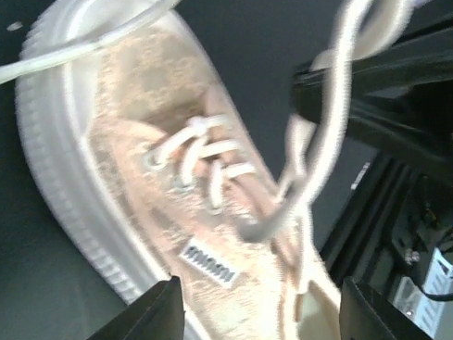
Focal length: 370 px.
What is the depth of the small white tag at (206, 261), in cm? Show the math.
Real size ≈ 2.5 cm
Edges: (185, 246), (233, 282)
Apparent size = √((233 - 185)² + (282 - 246)²) = 60 px
Depth = focal length · real size / apparent size = 370 · 2.5 / 60 = 15.4 cm
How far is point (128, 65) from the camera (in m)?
0.163
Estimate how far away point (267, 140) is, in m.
0.273
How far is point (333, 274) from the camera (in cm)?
29.2
